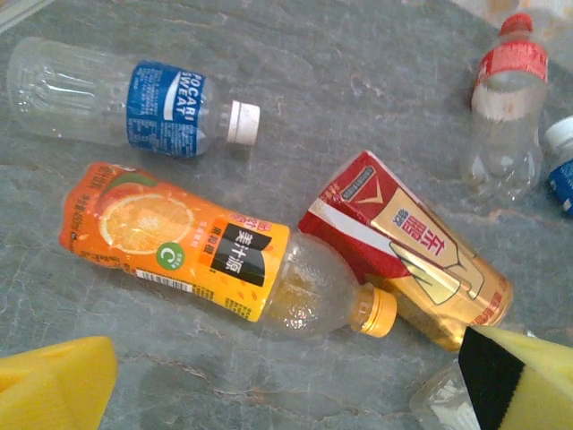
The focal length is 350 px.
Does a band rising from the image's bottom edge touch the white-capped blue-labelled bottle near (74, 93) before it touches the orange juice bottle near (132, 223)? no
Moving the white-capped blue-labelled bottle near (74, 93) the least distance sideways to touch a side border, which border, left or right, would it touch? left
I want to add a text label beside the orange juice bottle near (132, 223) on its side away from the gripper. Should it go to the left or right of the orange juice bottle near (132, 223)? left
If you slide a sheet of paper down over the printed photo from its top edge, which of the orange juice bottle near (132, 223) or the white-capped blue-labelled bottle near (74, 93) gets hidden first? the white-capped blue-labelled bottle
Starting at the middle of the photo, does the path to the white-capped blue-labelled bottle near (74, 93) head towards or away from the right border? away from
